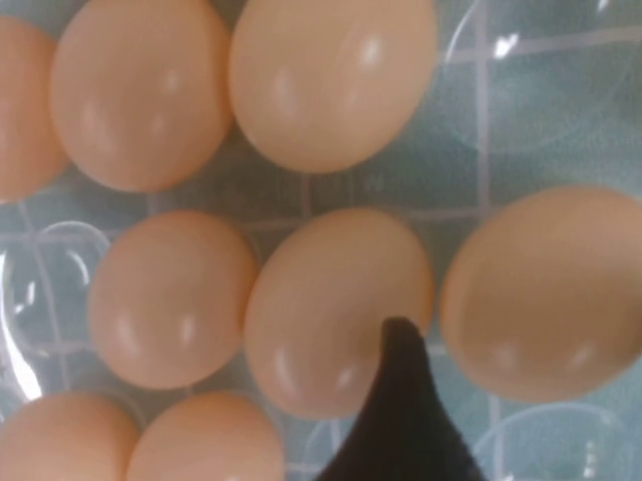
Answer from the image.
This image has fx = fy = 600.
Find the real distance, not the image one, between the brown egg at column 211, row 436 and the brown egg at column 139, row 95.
89 mm
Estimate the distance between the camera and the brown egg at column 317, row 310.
136 mm
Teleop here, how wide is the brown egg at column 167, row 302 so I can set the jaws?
41 mm
